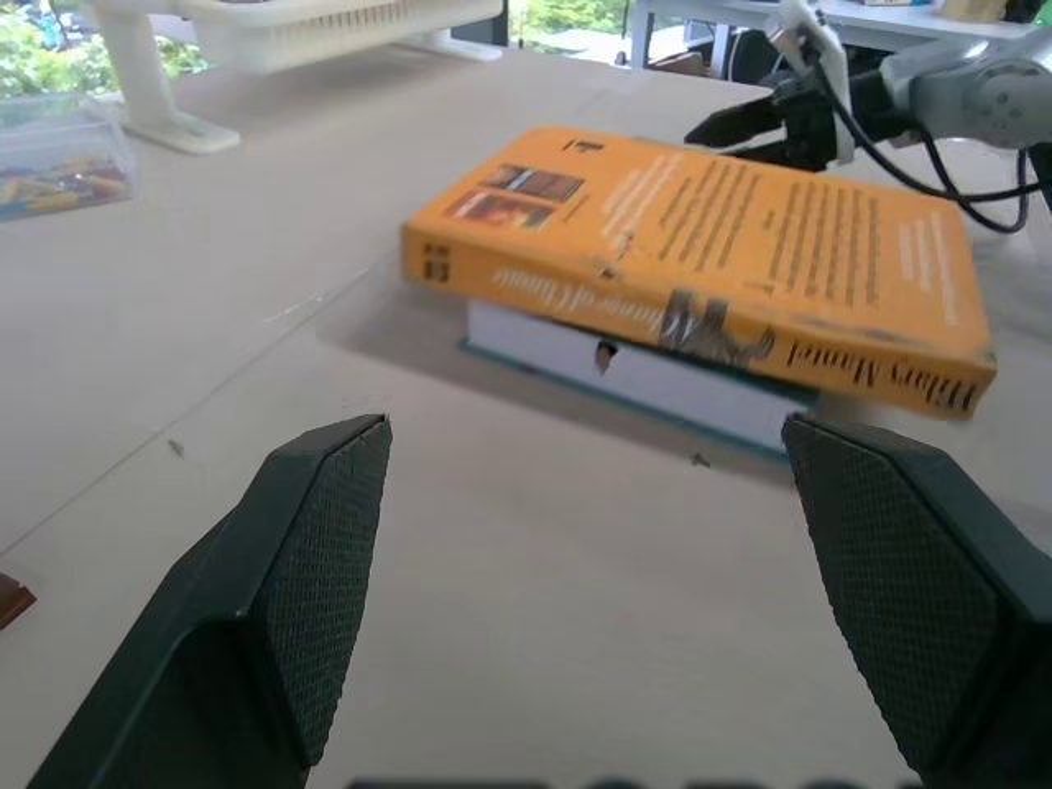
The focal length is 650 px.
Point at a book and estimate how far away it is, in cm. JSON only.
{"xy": [827, 283], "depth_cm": 26.8}
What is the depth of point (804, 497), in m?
0.096
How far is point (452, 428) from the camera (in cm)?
26.5
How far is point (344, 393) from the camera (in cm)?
27.9
